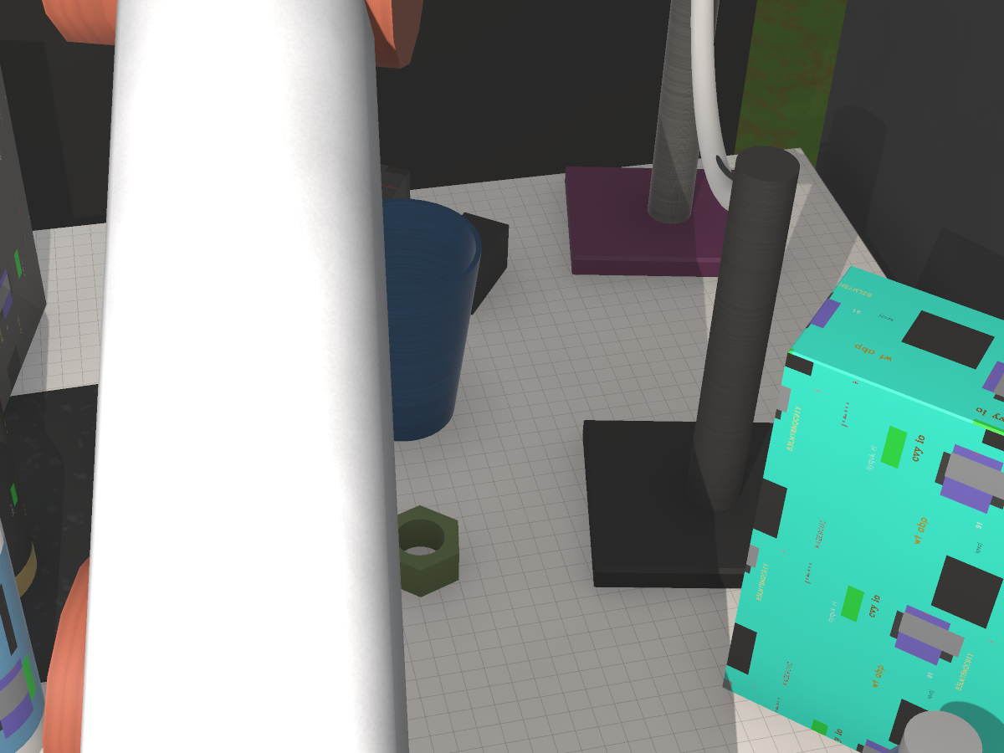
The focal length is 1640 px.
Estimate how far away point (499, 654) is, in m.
0.792
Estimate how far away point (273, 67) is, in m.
0.407
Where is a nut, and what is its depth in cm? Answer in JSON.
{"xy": [432, 536], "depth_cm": 83.6}
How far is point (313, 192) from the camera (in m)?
0.395
